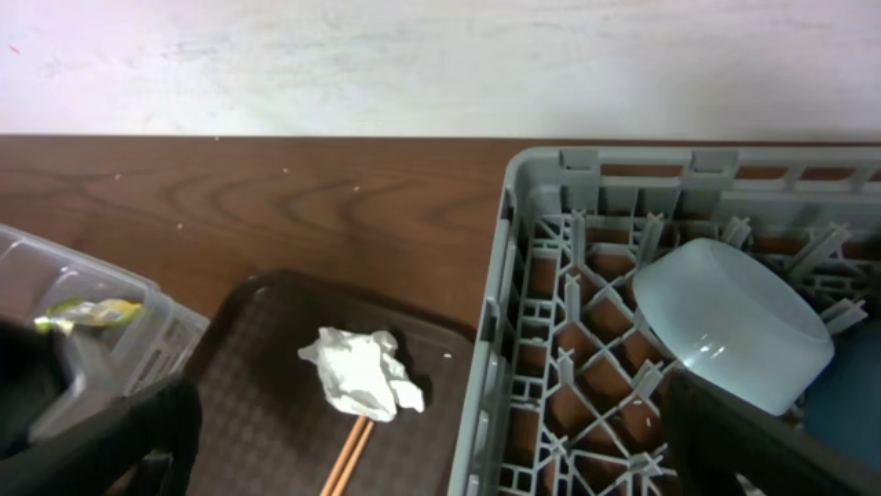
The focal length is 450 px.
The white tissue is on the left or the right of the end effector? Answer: Left.
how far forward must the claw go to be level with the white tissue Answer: 9.4 inches.
